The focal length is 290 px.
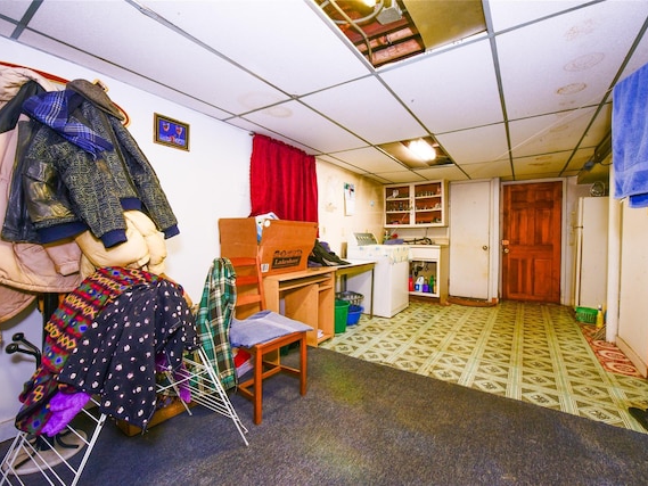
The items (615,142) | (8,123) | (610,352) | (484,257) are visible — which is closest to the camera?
(8,123)

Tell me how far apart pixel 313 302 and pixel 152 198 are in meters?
1.68

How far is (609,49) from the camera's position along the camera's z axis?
4.69 ft

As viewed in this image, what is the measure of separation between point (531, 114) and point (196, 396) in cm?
322

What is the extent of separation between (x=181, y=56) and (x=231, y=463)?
216 centimetres

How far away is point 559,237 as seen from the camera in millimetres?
4586

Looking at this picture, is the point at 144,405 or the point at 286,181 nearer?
the point at 144,405

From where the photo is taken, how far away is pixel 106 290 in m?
1.23

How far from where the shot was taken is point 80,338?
3.72 feet

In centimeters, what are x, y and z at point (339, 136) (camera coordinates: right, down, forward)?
(17, -106, 286)

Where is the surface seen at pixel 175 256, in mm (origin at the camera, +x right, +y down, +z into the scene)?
(-1155, 108, 2349)

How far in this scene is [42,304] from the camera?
1.58 metres

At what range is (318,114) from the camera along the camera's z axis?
7.84 feet

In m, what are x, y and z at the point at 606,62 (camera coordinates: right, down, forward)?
(1.58, -1.01, 1.53)

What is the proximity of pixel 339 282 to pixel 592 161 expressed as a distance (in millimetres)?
3359

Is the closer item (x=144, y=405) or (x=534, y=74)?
(x=144, y=405)

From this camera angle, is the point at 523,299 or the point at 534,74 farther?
the point at 523,299

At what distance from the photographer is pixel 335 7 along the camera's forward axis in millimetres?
1318

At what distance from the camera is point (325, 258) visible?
3246mm

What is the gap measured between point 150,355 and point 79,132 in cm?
103

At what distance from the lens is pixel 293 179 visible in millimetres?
3250

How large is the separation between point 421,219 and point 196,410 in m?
4.46

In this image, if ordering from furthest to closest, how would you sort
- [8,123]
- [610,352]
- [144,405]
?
[610,352], [8,123], [144,405]
